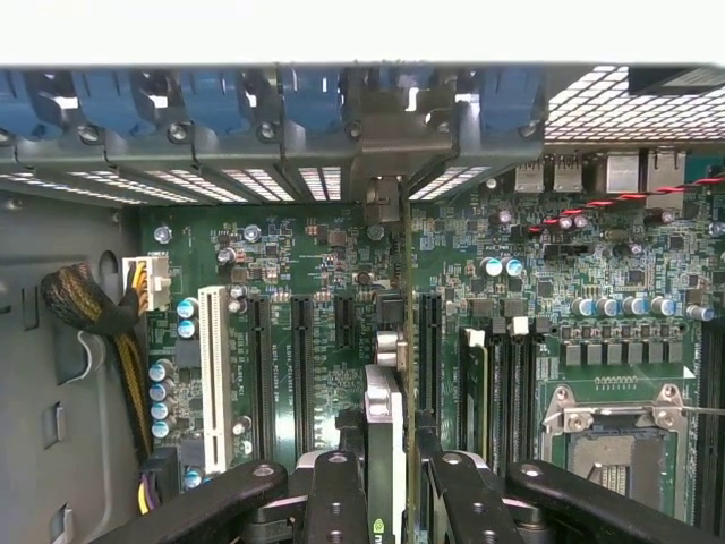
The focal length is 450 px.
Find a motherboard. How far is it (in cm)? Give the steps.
Position in the image: (557, 331)
Edge pixels: (147, 328), (701, 355)
Apparent span = √((701 − 147)² + (355 − 328)²) = 555 px
True span ≈ 27.5 cm
Distance from the camera = focal length × true span ÷ apparent span = 450 × 27.5 ÷ 555 = 22.3 cm
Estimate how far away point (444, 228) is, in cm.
21.4
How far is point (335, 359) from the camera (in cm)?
21.6
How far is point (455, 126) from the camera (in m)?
0.104
